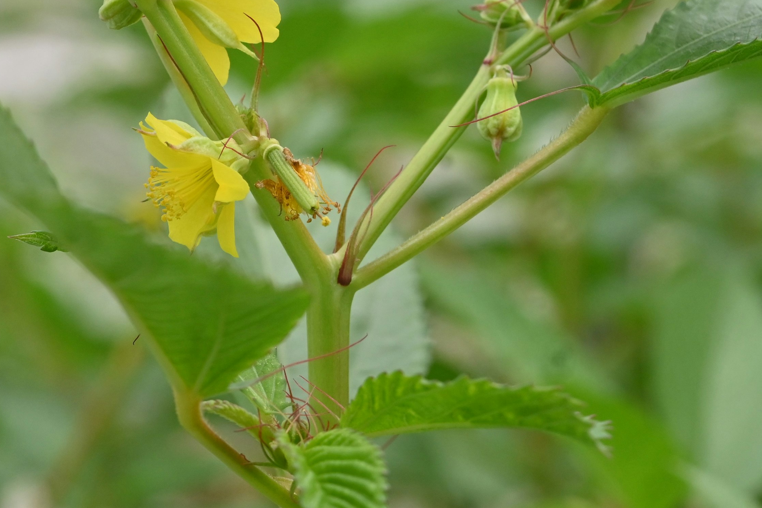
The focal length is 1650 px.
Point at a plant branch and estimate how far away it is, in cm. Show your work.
Location: (484, 195)
Edges: (353, 286), (609, 108)
Span in the image = sqrt((609 - 353)^2 + (286 - 108)^2) = 312 px
Actual span: about 4.1 cm
Depth = focal length * actual span / span in the image = 1650 * 4.1 / 312 = 21.7 cm
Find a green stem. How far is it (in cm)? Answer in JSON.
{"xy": [466, 115], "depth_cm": 21.9}
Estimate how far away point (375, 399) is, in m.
0.211
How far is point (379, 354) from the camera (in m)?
0.261
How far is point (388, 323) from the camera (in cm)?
26.7
